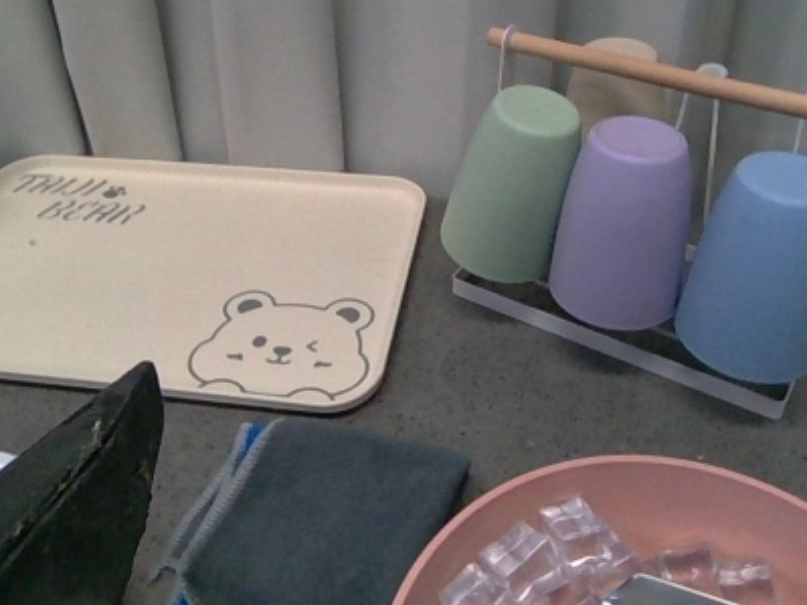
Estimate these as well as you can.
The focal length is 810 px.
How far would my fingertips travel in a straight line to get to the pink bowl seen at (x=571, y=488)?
24.5 cm.
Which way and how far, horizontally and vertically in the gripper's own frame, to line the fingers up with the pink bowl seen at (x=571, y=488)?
5.6 cm right, 19.0 cm down.
